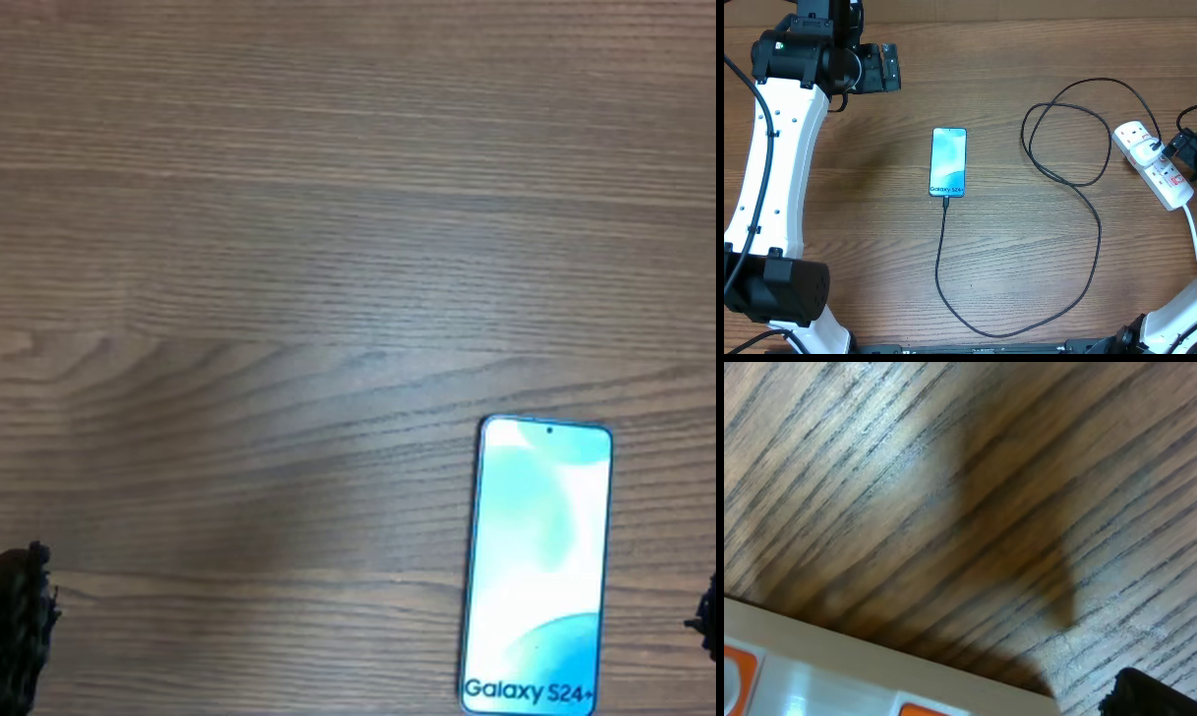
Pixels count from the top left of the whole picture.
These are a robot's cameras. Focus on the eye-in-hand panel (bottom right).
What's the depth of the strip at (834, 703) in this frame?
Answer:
9.8 cm
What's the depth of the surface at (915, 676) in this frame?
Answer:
10.7 cm
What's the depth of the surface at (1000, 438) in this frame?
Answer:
10.0 cm
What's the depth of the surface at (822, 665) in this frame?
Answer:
9.9 cm
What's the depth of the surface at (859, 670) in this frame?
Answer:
10.2 cm
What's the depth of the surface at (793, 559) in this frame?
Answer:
10.9 cm
